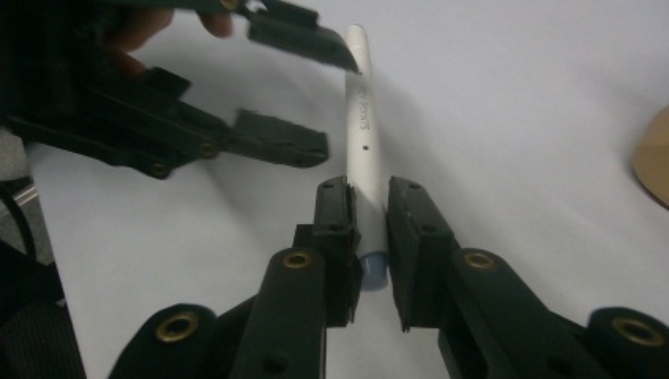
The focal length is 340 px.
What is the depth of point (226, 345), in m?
0.060
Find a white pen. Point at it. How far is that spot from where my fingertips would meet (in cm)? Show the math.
Where the fingertips would meet: at (361, 209), depth ≈ 11.2 cm
White pen: at (363, 155), depth ≈ 10.2 cm
Ahead = object depth − fingertip depth = 10.2 − 11.2 = -1.0 cm
Right of the fingertips ≈ 0.0 cm
Down from the fingertips ≈ -1.7 cm
Distance = √(ahead² + right² + down²) = √((-1.0)² + 0.0² + (-1.7)²) = 2.0 cm
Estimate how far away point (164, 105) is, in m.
0.134
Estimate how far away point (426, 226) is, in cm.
7.5
